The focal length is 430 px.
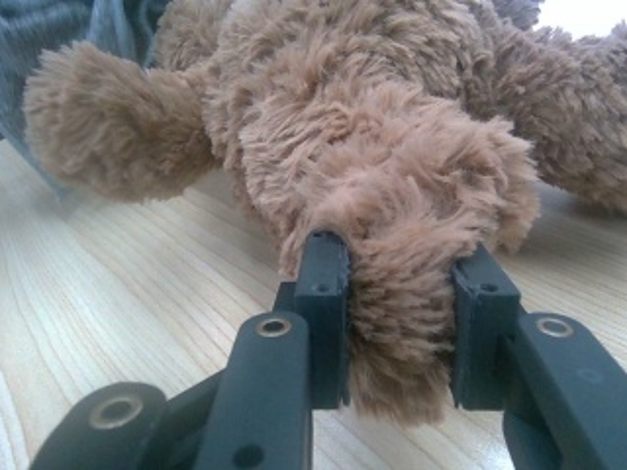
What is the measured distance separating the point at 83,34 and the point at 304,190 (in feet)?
0.791

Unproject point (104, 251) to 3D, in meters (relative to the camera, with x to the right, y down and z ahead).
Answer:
(-0.127, 0.010, 0.274)

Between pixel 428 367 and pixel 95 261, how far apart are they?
0.797 ft

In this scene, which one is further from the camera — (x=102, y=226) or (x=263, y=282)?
(x=102, y=226)

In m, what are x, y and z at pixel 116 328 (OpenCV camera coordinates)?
(-0.097, 0.046, 0.220)

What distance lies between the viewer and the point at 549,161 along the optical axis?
174 millimetres

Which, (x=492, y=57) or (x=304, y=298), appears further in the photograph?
(x=492, y=57)

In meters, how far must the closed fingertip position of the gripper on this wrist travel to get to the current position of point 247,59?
0.075

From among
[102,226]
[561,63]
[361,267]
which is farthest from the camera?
[102,226]

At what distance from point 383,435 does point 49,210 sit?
308 mm

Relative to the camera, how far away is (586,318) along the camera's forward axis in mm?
150

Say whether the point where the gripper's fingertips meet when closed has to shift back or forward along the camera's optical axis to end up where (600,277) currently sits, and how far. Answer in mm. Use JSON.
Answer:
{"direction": "forward", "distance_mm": 50}

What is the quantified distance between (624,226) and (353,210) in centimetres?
15.5

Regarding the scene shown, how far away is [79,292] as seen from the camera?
25.1cm

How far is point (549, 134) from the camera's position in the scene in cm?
16.7

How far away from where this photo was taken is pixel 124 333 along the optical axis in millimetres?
216

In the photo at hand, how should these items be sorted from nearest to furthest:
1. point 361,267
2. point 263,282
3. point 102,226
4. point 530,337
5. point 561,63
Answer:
point 530,337 < point 361,267 < point 561,63 < point 263,282 < point 102,226

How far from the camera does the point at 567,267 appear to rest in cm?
16.9

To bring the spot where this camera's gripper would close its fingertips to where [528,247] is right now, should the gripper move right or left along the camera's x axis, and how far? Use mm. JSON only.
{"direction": "right", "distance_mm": 77}

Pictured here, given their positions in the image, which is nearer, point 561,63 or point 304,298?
point 304,298

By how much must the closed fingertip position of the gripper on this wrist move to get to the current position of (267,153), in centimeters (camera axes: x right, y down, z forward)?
(-3.1, -2.8, 0.1)

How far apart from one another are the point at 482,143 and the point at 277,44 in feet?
0.245

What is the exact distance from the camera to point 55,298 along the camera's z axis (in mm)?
253

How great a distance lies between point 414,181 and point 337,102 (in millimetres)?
34

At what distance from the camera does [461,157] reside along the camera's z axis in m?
0.085

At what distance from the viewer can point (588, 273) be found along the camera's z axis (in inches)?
6.43

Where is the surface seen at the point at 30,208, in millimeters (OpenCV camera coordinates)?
(-218, -21, 350)
